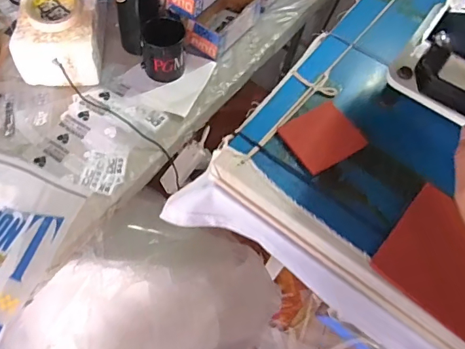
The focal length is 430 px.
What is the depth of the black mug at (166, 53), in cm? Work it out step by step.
Edge pixels: (164, 16), (162, 83)
True span ≈ 12.5 cm
Apparent span = √((164 − 162)² + (83 − 16)²) = 67 px
Depth = focal length × true span / apparent span = 430 × 12.5 / 67 = 80.2 cm
